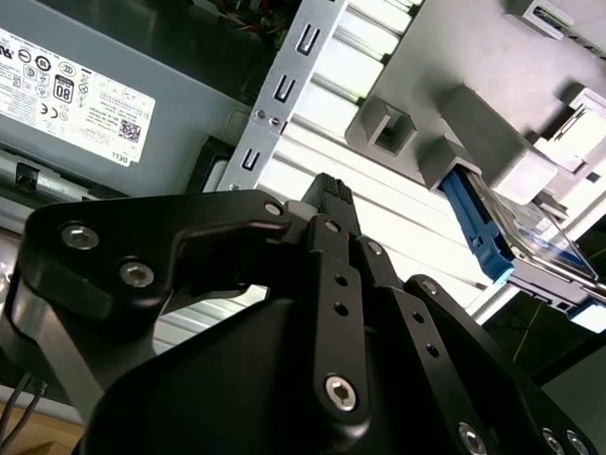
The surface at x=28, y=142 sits 20.4 cm from the camera.
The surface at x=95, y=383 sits 6.3 cm from the camera.
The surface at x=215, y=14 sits 29.5 cm from the camera.
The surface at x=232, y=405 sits 6.3 cm from the camera.
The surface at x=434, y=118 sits 34.1 cm from the camera.
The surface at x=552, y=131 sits 33.9 cm from the camera.
